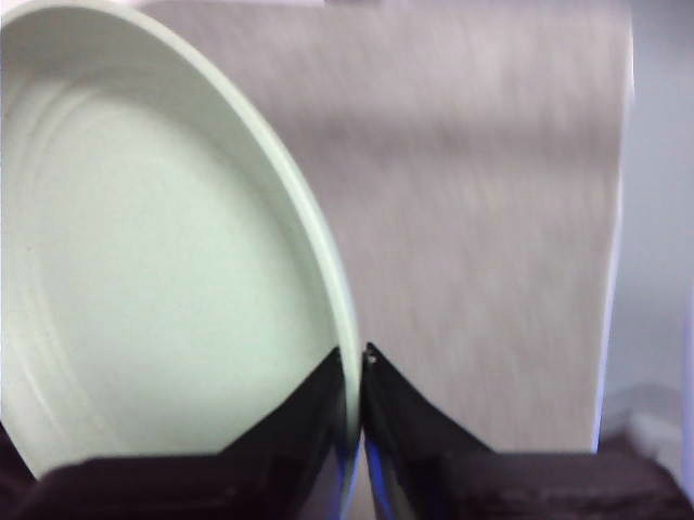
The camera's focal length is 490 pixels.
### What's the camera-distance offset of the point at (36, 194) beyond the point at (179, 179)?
Approximately 25 millimetres

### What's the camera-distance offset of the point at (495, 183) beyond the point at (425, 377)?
Approximately 126 millimetres

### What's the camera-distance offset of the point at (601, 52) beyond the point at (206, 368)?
Approximately 429 millimetres

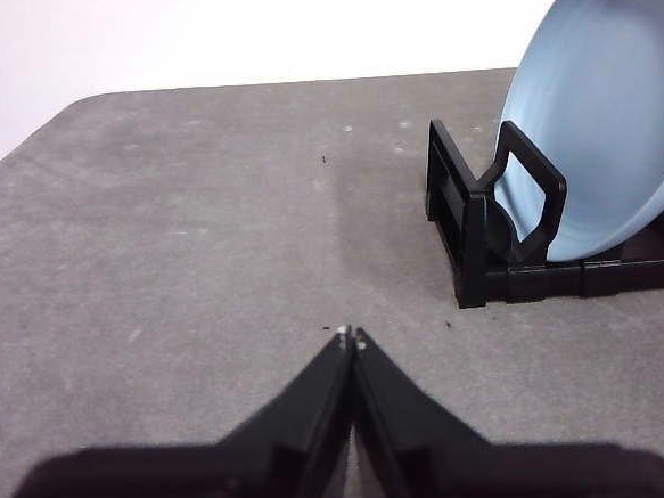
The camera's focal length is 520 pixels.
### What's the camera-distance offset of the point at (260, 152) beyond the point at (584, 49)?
Approximately 183 millimetres

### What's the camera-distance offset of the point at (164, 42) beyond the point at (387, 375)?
Approximately 618 millimetres

